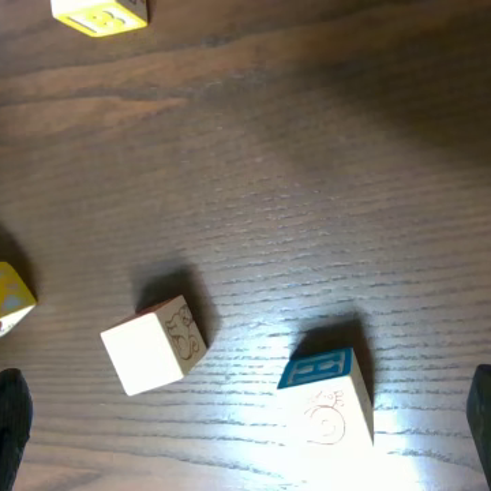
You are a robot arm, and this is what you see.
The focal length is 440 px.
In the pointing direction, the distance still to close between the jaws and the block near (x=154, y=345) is 0.08 meters.
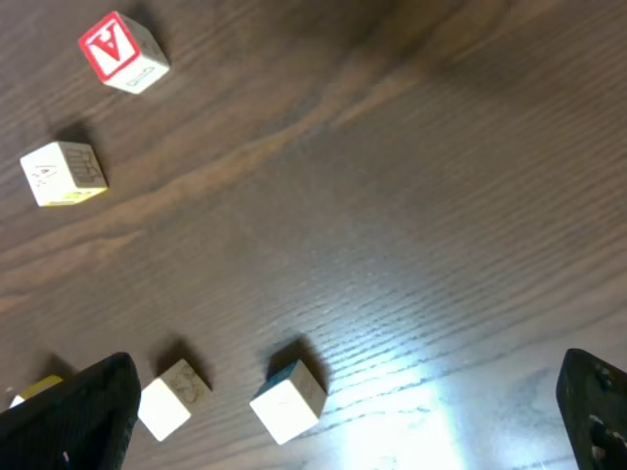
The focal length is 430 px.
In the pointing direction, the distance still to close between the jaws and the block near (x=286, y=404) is 0.11 meters.
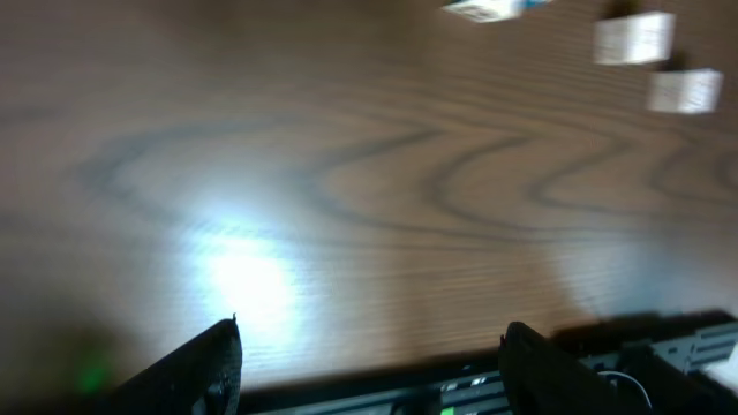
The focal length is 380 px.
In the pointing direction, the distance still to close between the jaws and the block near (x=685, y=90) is 0.23 meters.
